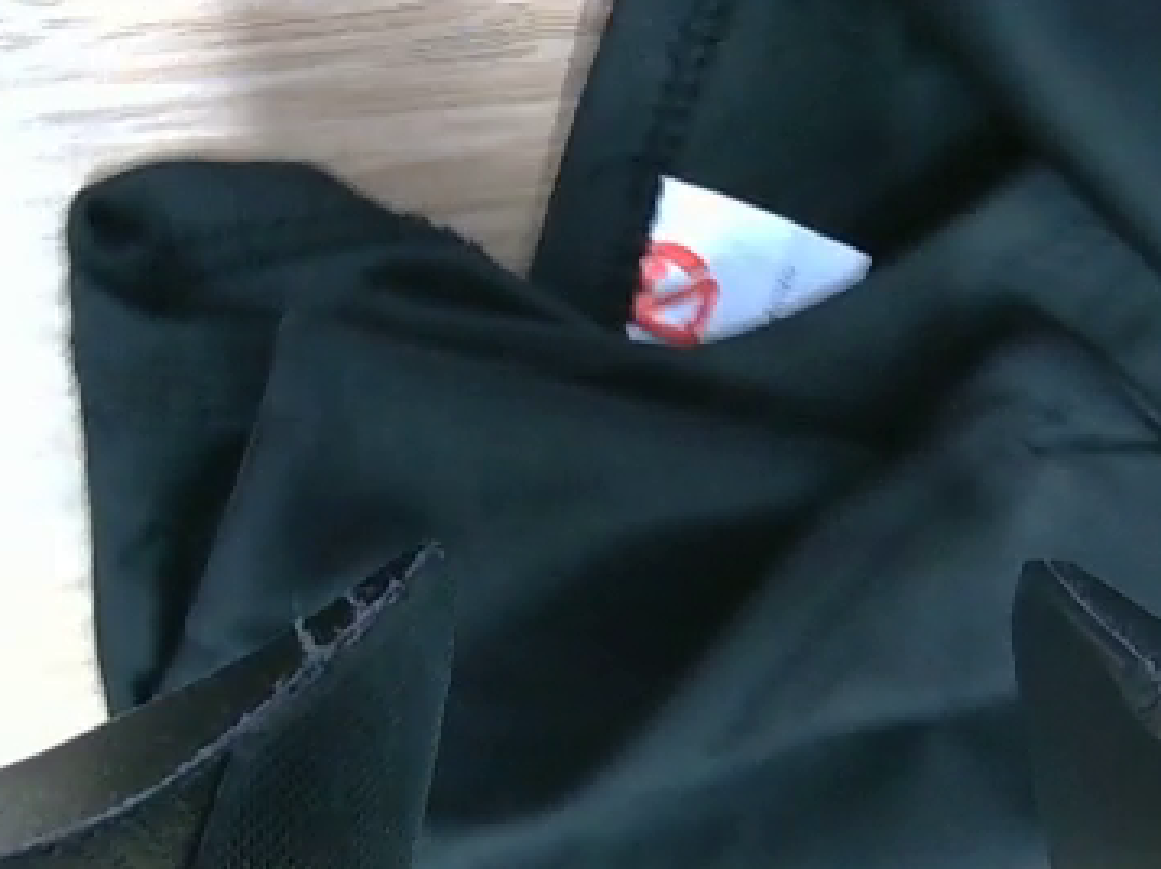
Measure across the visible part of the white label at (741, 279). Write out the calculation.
Actual size ≈ 2.2 cm
Edges: (647, 256), (823, 300)
Size in the image = sqrt((823 - 647)^2 + (300 - 256)^2) = 181 px
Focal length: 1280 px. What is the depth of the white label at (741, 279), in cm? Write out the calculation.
Depth = focal length * actual size / size in the image = 1280 * 2.2 / 181 = 15.6 cm
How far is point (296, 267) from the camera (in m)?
0.14
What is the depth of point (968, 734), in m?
0.18
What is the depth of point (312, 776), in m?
0.11
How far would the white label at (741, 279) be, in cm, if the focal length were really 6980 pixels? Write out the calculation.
Depth = focal length * actual size / size in the image = 6980 * 2.2 / 181 = 84.8 cm
